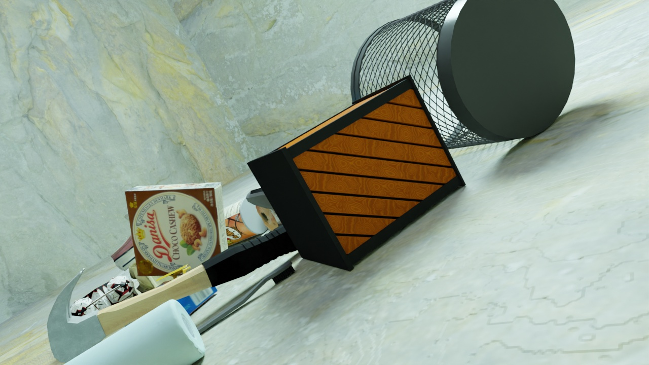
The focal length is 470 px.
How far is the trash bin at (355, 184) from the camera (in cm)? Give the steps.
Edge pixels: (283, 225), (440, 135)
True size ≈ 21.4 cm
Size in the image = sqrt((440 - 283)^2 + (225 - 135)^2) = 181 px
Distance from the camera = focal length * true size / size in the image = 470 * 21.4 / 181 = 55.6 cm
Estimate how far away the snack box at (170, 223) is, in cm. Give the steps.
Edge pixels: (130, 229), (225, 229)
True size ≈ 15.2 cm
Size in the image = 225 - 130 = 95 px
Distance from the camera = focal length * true size / size in the image = 470 * 15.2 / 95 = 75.2 cm
